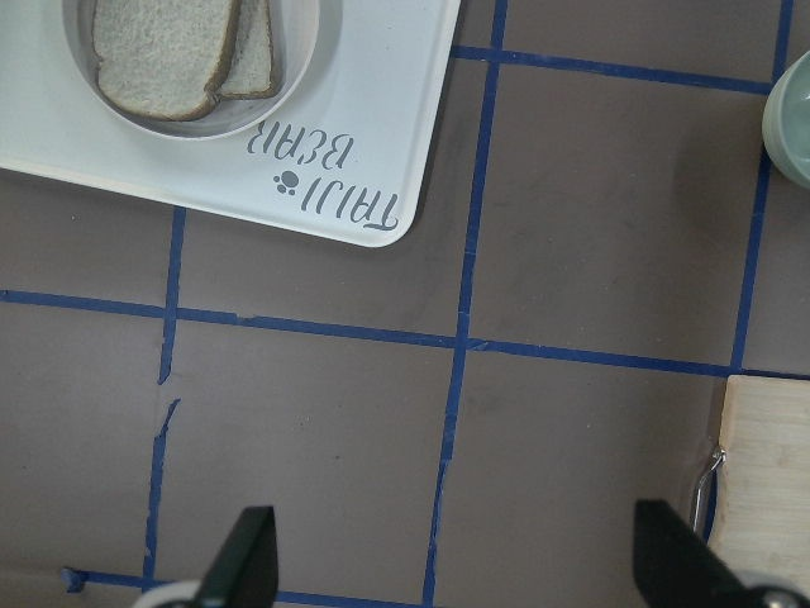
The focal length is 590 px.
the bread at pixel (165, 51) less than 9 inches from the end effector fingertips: no
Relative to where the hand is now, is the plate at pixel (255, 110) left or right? left
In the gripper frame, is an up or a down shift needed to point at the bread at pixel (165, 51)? up
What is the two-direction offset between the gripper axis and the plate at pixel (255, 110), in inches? left 5.4 inches / up 7.0 inches
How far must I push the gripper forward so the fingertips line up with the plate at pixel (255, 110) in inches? approx. 13.5 inches
